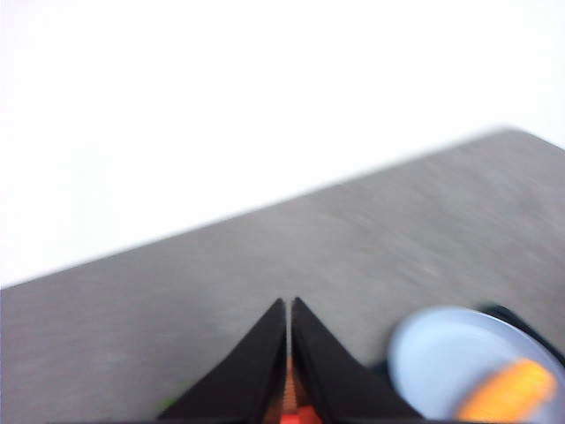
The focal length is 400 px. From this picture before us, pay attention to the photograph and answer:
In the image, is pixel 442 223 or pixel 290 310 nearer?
pixel 290 310

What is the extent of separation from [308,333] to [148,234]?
65.7cm

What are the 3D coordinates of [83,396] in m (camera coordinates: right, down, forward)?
(-0.250, 0.223, 0.489)

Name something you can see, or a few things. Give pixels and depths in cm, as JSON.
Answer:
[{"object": "plate", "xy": [441, 358], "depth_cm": 52.7}]

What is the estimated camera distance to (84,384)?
50.1 cm

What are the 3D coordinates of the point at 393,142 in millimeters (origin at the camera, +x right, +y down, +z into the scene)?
(229, -154, 884)

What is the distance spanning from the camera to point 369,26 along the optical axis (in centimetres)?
69.3

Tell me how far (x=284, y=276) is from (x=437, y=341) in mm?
242

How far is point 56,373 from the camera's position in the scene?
20.21 inches

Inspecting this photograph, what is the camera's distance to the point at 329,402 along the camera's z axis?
0.231ft

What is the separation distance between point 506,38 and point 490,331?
65.1cm

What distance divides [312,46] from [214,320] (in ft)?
1.511

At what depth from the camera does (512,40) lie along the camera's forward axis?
34.56 inches

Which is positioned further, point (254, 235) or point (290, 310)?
point (254, 235)

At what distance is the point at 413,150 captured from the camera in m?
0.930

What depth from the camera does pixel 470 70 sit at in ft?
2.856

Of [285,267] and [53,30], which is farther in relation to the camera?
[285,267]

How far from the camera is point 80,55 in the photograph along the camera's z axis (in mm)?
513
